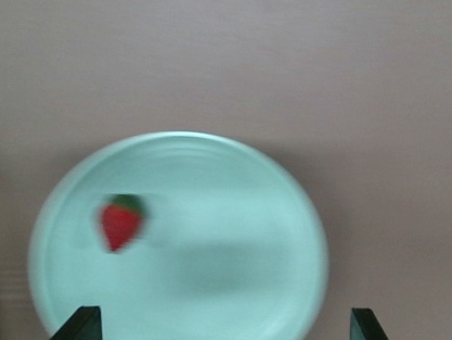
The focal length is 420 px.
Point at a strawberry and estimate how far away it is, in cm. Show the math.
Location: (124, 212)
Opposite edges: (122, 194), (122, 247)
Size in the image = 247 - 194 = 53 px
Physical size: about 3.5 cm
Depth = focal length * physical size / size in the image = 420 * 3.5 / 53 = 27.7 cm
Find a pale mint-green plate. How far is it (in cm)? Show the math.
Location: (212, 297)
Opposite edges: (30, 265), (326, 265)
Size in the image = 326 - 30 = 296 px
Physical size: about 20.4 cm
Depth = focal length * physical size / size in the image = 420 * 20.4 / 296 = 28.9 cm
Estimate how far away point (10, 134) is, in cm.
29.1
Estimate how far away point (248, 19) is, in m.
0.291
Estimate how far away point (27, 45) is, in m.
0.282
